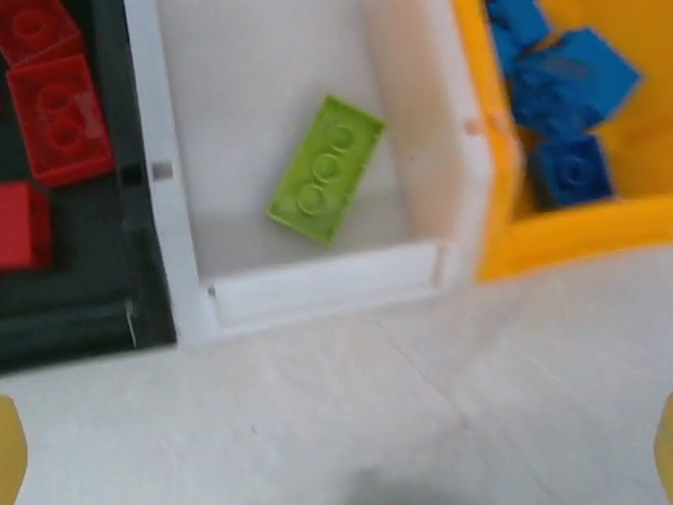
With pixel x increasing to the right, is the blue block at (567,169)'s x-coordinate minus the image centre's x negative or positive?
A) positive
B) negative
Answer: A
Which piece, left or right, would the lime green lego at (330,161) land in if the picture were sliced top to bottom at a point between the lime green lego at (330,161) and the blue block at (567,169)?
A) right
B) left
Answer: B
